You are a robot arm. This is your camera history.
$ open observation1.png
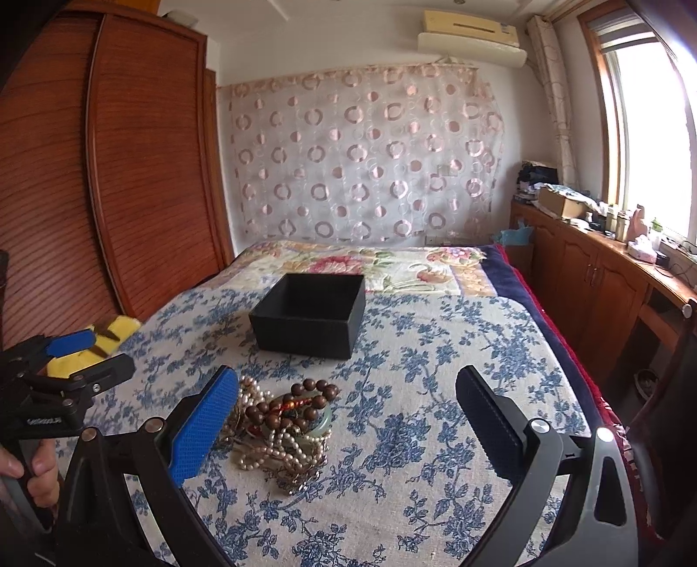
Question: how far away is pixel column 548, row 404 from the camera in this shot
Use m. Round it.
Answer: Along the camera's viewing axis, pixel column 548, row 404 is 0.21 meters out.

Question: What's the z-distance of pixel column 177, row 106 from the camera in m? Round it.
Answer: The distance between the lens and pixel column 177, row 106 is 0.85 meters.

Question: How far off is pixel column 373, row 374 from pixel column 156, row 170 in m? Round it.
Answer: Straight-line distance, pixel column 156, row 170 to pixel column 373, row 374: 1.18 meters.

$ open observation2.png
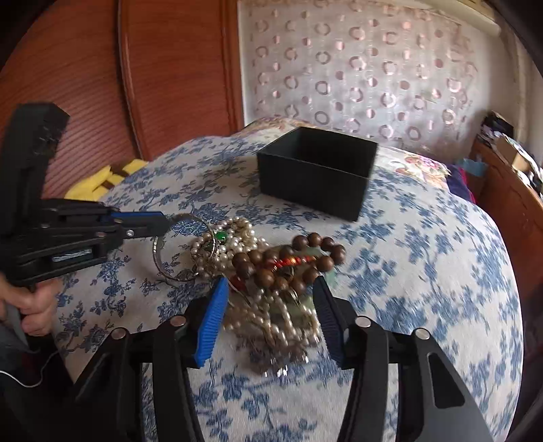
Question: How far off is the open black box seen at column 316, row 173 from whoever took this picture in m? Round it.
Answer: The distance between the lens and the open black box seen at column 316, row 173 is 0.21 meters.

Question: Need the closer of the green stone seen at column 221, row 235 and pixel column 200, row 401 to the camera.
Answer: In the comparison between the green stone seen at column 221, row 235 and pixel column 200, row 401, the closer to the camera is pixel column 200, row 401.

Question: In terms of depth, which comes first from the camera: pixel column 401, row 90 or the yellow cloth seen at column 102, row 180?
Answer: Depth-wise, of pixel column 401, row 90 and the yellow cloth seen at column 102, row 180, the nearer is the yellow cloth seen at column 102, row 180.

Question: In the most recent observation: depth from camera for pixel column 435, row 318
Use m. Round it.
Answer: The distance between the lens and pixel column 435, row 318 is 0.13 meters.

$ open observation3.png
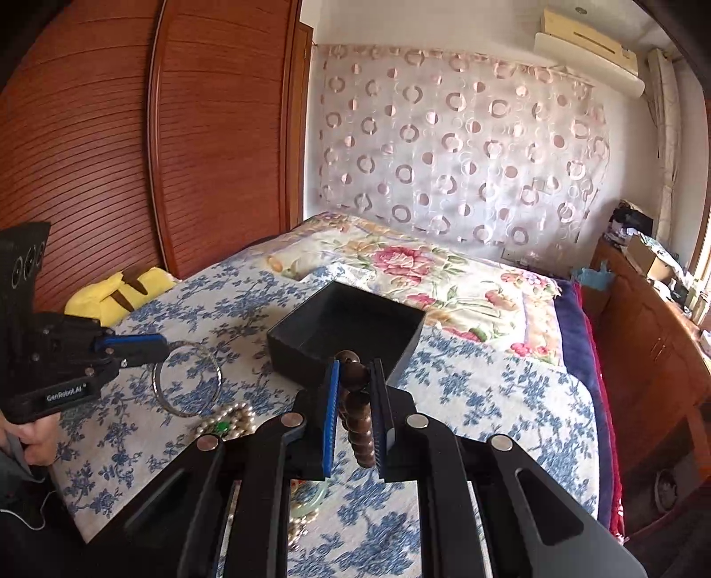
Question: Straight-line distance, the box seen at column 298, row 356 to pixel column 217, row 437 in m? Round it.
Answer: Going straight from the box seen at column 298, row 356 to pixel column 217, row 437 covers 0.18 meters.

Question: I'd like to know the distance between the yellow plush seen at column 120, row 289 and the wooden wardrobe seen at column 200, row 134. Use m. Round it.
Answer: A straight line from the yellow plush seen at column 120, row 289 to the wooden wardrobe seen at column 200, row 134 would be 0.63 meters long.

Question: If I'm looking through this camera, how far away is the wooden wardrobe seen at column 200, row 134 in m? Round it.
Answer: The camera is separated from the wooden wardrobe seen at column 200, row 134 by 0.75 meters.

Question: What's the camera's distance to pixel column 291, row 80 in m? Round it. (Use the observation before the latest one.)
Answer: Pixel column 291, row 80 appears at a camera distance of 1.72 meters.

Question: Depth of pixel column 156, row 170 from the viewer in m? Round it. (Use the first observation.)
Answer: In camera coordinates, pixel column 156, row 170 has a depth of 0.84 meters.

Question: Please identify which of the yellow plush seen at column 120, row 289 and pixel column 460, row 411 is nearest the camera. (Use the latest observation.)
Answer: Of the two, the yellow plush seen at column 120, row 289 and pixel column 460, row 411, the one nearest the camera is pixel column 460, row 411.

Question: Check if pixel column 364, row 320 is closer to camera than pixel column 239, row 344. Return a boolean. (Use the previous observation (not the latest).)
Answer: True

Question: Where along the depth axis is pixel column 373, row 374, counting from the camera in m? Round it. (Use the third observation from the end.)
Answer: Measured from the camera, pixel column 373, row 374 is 0.30 meters away.

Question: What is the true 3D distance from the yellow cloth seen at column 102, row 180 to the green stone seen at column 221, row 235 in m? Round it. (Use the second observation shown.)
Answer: The estimated distance from the green stone seen at column 221, row 235 to the yellow cloth seen at column 102, row 180 is 0.58 meters.

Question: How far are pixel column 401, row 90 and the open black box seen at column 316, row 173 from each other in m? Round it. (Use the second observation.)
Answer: The 3D distance between pixel column 401, row 90 and the open black box seen at column 316, row 173 comes to 1.98 meters.

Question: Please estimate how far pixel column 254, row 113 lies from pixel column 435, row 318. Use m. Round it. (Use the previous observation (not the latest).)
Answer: The real-world distance between pixel column 254, row 113 and pixel column 435, row 318 is approximately 2.48 meters.

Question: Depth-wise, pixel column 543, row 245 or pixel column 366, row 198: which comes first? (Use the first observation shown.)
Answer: From the camera's viewpoint, the closer of pixel column 543, row 245 and pixel column 366, row 198 is pixel column 543, row 245.

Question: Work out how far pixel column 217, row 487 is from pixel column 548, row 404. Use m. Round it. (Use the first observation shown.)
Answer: A string stretched from pixel column 217, row 487 to pixel column 548, row 404 would measure 0.34 meters.

